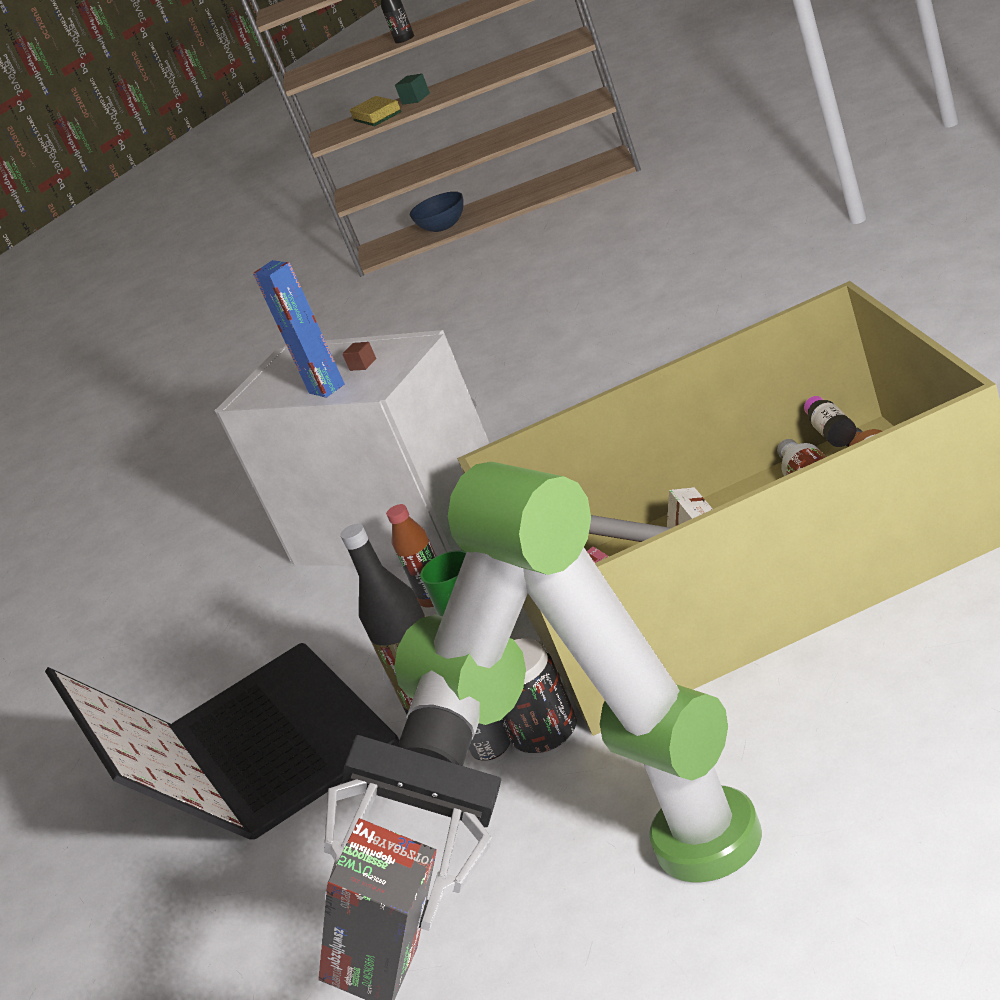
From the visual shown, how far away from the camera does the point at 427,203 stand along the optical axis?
3686 millimetres

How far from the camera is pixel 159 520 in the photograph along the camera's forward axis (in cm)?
294.4

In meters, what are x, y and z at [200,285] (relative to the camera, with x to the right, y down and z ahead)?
(-0.711, -0.509, 3.926)

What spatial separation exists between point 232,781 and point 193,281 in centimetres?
203.3

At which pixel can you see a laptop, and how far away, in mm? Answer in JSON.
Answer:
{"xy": [234, 742], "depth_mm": 2259}

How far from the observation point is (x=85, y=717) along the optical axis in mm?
2115

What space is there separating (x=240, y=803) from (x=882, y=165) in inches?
70.20

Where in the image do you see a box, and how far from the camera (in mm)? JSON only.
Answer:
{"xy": [299, 328], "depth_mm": 2347}

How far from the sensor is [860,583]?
202.6 cm

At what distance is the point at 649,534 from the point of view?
7.119ft

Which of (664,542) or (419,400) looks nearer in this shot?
(664,542)

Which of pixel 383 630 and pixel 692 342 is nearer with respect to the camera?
pixel 383 630

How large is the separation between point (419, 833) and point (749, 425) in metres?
0.769

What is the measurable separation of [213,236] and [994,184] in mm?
2063

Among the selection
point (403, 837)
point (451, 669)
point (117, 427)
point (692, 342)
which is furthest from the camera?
point (117, 427)

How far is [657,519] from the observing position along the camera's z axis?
2375 mm

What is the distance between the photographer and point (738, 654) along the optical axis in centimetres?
202.6

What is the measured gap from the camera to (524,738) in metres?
2.017

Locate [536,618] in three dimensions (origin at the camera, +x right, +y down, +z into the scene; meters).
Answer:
(0.046, 0.150, 2.094)
